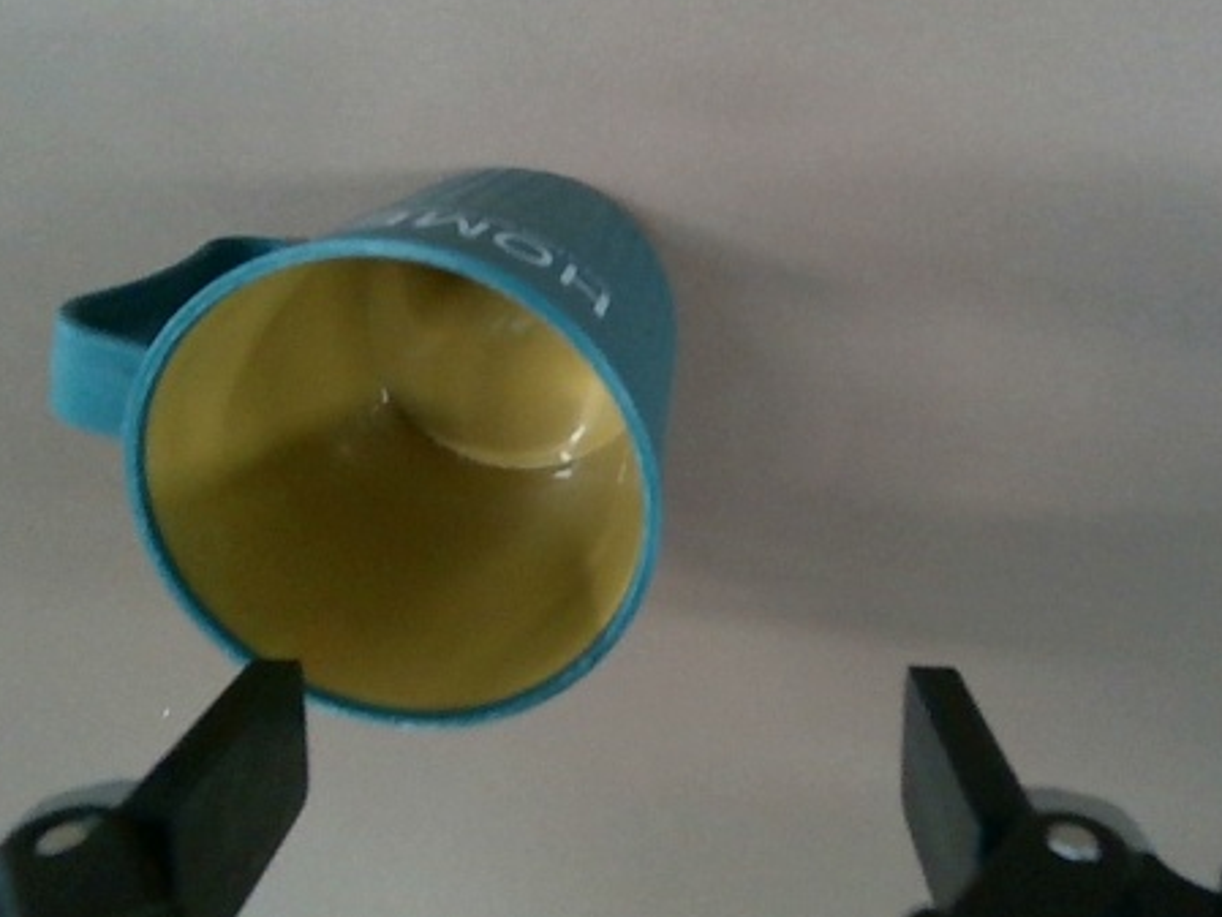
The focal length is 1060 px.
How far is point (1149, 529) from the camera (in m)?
0.265
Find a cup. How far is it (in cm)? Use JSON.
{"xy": [390, 425], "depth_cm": 25.4}
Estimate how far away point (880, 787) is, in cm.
29.0
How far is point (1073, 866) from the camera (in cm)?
10.1
